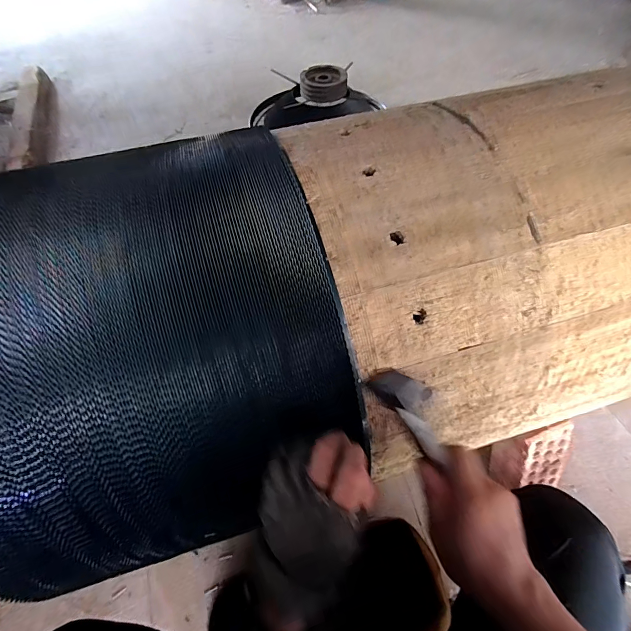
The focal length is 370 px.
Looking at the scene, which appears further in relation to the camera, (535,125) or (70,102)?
(70,102)

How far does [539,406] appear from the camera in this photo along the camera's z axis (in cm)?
50.1

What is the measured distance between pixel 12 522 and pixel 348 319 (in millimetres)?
368

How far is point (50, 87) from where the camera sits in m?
1.91

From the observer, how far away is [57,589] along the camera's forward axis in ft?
1.29

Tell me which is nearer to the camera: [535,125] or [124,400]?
[124,400]

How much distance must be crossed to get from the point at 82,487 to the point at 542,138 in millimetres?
633

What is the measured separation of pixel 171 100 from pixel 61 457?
6.642 ft

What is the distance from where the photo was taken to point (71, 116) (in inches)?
69.52

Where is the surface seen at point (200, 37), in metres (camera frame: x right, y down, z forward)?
(-0.714, -1.732, 2.260)

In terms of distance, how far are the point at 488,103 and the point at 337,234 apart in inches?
12.65

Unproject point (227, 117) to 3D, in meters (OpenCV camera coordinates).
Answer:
(-0.427, -0.956, 1.768)

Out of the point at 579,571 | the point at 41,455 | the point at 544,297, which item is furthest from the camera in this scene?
the point at 579,571

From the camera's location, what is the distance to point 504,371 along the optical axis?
43.9 centimetres

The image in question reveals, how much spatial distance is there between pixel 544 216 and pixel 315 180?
26.2 centimetres

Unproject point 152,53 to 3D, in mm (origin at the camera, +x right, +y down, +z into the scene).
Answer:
(-951, -1527, 2114)

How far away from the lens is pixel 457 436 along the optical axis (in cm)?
48.3

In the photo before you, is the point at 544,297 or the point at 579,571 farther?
the point at 579,571

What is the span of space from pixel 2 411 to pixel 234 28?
2.78 metres

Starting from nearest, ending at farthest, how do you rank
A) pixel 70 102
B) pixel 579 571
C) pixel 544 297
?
pixel 544 297 < pixel 579 571 < pixel 70 102

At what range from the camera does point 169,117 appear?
1771 millimetres

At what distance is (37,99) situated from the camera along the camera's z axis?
1.68 m

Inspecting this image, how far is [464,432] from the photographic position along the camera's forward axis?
1.578ft
